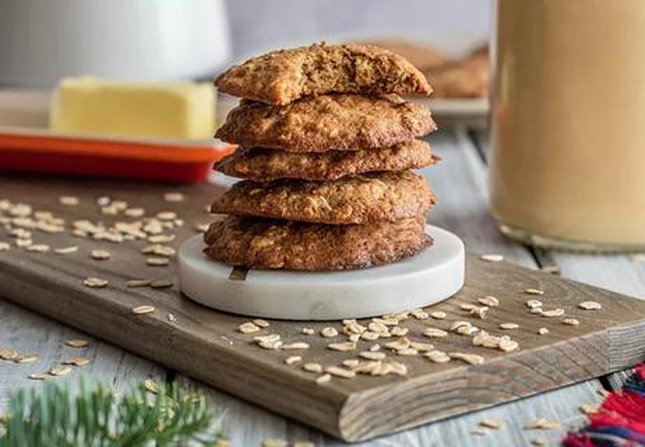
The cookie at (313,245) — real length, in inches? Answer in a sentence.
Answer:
The maximum extent of the cookie at (313,245) is roughly 3.1 inches.
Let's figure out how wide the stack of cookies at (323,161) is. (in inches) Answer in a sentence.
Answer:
The width of the stack of cookies at (323,161) is 3.1 inches.
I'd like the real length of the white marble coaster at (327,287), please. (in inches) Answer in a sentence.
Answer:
The longest visible dimension of the white marble coaster at (327,287) is 3.9 inches.
